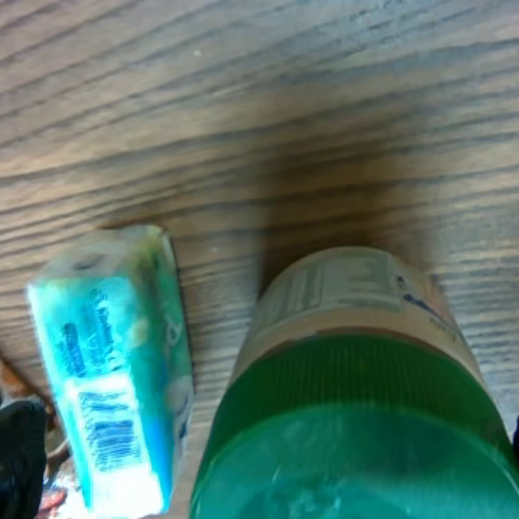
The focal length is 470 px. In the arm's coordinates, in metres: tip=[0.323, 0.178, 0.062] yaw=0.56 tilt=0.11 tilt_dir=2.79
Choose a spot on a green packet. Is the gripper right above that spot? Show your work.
Green packet: at (104, 290)
Going straight down, the gripper lands at: (305, 289)
Gap right in the picture ≈ -0.047 m
Gap up in the picture ≈ 0.019 m
Picture right, in the arm's axes = (cos(yaw), sin(yaw)) = (cos(0.56), sin(0.56)) = (0.847, 0.531)
Picture up, in the arm's axes = (-sin(yaw), cos(yaw)) = (-0.531, 0.847)
Move = gap right * picture right + gap up * picture up = -0.047 * (0.847, 0.531) + 0.019 * (-0.531, 0.847) = (-0.050, -0.009) m
Target = tip + move = (0.323, 0.178) + (-0.050, -0.009) = (0.273, 0.169) m
Length of the move = sqrt((-0.050)^2 + (-0.009)^2) = 0.051 m
Lined up (within 0.02 m)? 0.051 >= 0.02, so no
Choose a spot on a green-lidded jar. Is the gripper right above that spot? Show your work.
Green-lidded jar: at (358, 434)
Going straight down, the gripper lands at: (305, 289)
Gap right in the picture ≈ 0.012 m
Gap up in the picture ≈ 0.015 m (as if seen from straight overhead; perspective puts the point's pixel below the landing spot)
Picture right, in the arm's axes = (cos(yaw), sin(yaw)) = (cos(0.56), sin(0.56)) = (0.847, 0.531)
Picture up, in the arm's axes = (-sin(yaw), cos(yaw)) = (-0.531, 0.847)
Move = gap right * picture right + gap up * picture up = 0.012 * (0.847, 0.531) + 0.015 * (-0.531, 0.847) = (0.002, 0.019) m
Target = tip + move = (0.323, 0.178) + (0.002, 0.019) = (0.325, 0.197) m
Length of the move = sqrt(0.002^2 + 0.019^2) = 0.019 m
Lined up (within 0.02 m)? 0.019 < 0.02, so yes
